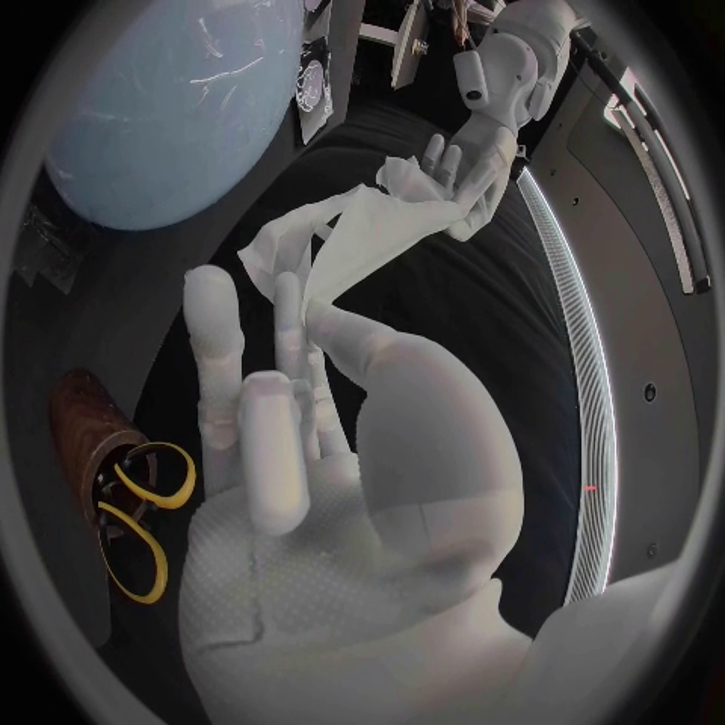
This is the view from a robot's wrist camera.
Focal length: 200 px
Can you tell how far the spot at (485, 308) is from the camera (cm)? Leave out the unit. 80.7
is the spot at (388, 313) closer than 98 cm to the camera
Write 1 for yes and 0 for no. 1
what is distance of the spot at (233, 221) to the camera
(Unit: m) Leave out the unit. 0.268
